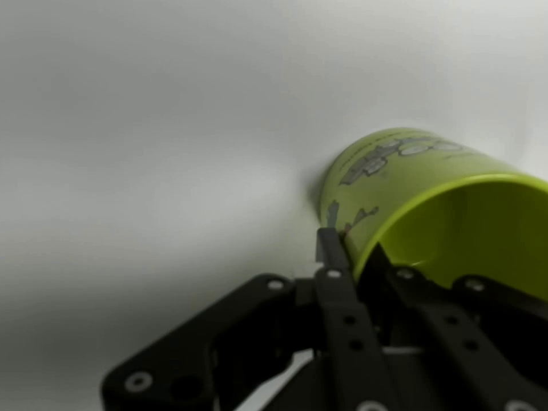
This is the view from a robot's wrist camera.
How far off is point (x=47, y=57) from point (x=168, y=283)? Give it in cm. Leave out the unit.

13.5

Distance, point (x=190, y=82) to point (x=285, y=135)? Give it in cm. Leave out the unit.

5.4

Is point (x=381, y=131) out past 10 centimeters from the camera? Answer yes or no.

Yes

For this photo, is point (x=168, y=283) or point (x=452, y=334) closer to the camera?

point (x=452, y=334)

